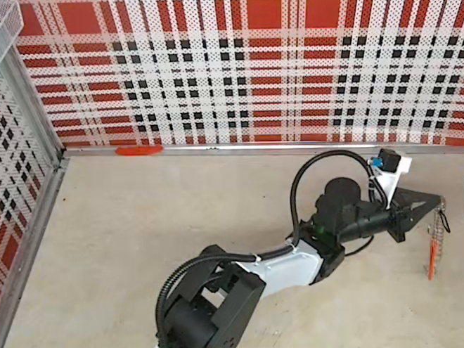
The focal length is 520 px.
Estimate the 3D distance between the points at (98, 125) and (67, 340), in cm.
53.2
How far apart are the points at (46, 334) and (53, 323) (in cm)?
3.5
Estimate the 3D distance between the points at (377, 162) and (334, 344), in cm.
34.3
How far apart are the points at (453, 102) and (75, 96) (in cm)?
87.7
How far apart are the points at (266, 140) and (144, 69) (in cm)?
34.3
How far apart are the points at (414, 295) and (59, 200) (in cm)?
80.0
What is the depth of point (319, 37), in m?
1.075
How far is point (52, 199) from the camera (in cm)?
117.6
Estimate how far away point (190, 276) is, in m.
0.645
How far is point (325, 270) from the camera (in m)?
0.810
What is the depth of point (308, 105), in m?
1.228
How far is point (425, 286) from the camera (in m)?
0.994
